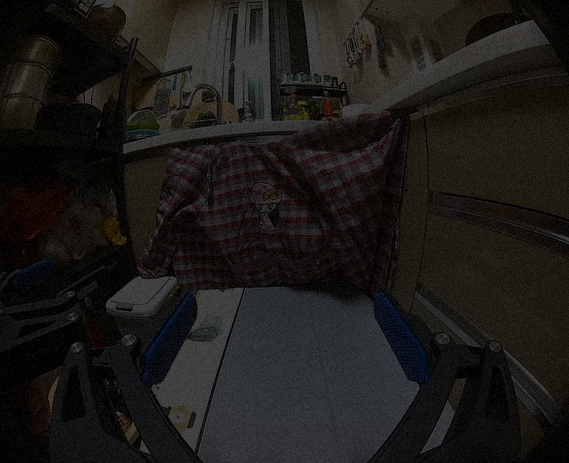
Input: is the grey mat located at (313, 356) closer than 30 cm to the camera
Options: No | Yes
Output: No
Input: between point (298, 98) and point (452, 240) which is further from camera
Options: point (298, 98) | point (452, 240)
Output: point (298, 98)
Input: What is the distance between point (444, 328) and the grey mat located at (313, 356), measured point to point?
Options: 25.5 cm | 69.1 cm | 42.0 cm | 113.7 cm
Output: 25.5 cm
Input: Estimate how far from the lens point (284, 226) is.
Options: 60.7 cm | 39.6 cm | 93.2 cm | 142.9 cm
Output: 60.7 cm
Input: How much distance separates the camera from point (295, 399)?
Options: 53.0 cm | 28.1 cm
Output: 28.1 cm
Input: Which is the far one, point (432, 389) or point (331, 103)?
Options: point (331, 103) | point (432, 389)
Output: point (331, 103)
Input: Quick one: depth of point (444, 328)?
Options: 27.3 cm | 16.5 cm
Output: 27.3 cm
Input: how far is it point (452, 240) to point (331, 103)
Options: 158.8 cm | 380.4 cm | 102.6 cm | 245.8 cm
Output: 102.6 cm
